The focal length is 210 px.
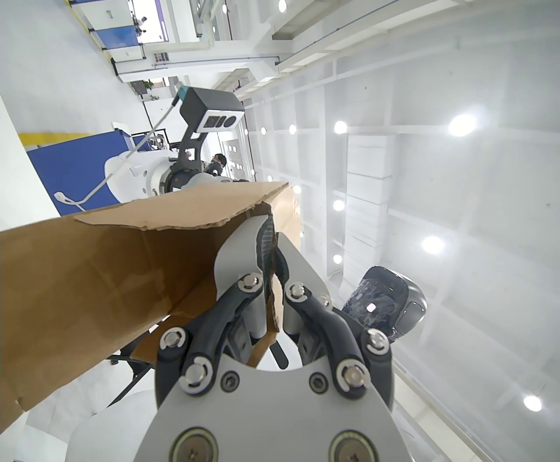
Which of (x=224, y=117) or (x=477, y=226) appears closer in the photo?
(x=224, y=117)

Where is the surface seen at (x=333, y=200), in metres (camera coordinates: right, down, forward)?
(1.427, -0.849, 4.929)

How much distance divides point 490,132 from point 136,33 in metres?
6.91

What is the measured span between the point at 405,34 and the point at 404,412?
258.99 inches

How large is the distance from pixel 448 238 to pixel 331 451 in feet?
12.93

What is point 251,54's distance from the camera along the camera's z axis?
4.93 m

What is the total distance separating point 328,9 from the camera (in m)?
3.47

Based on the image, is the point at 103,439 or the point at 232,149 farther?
the point at 232,149

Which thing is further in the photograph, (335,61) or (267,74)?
(267,74)

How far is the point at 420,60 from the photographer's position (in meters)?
2.67

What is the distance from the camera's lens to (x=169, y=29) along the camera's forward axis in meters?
4.94

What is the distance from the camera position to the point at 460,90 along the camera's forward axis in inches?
94.54

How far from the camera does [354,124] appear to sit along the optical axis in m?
3.91

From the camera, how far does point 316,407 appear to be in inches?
2.09

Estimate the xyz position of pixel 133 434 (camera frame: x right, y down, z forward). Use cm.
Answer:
(-26.3, 37.4, 36.1)

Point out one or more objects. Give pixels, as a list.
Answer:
- carton (110, 271)

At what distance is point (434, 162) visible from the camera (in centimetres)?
291.1

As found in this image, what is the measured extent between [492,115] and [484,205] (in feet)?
3.51
